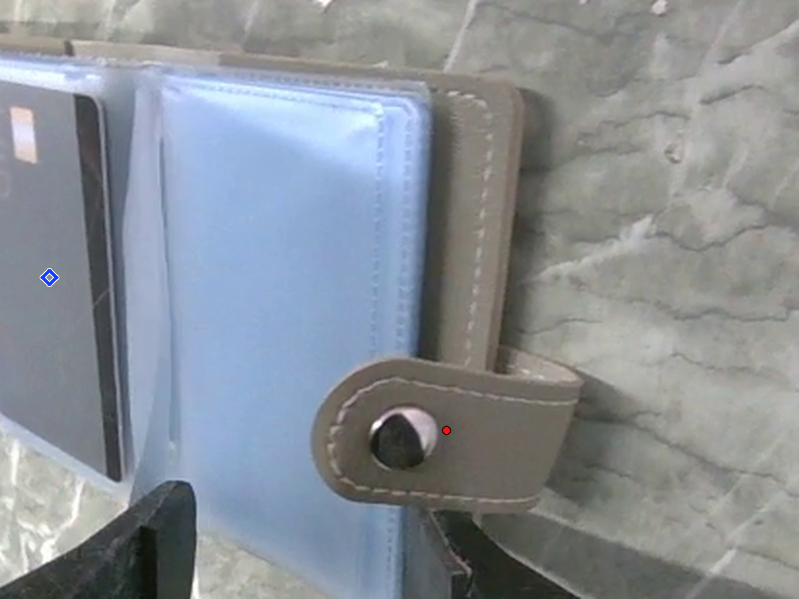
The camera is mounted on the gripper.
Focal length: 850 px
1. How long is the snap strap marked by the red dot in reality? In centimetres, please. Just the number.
3.8
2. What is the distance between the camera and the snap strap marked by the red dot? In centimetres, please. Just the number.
12.4
